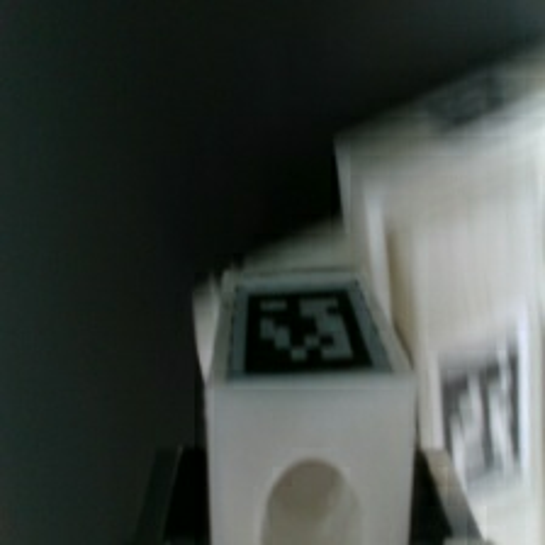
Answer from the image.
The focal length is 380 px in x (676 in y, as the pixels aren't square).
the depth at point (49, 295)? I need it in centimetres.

I'd estimate 12.1 cm.

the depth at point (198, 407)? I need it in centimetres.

I'd estimate 13.1 cm.

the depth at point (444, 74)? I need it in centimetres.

I'd estimate 11.8 cm.

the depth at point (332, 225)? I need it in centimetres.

I'd estimate 12.3 cm.

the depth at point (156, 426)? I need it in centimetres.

I'd estimate 13.1 cm.

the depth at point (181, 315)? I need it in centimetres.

I'd estimate 12.5 cm.

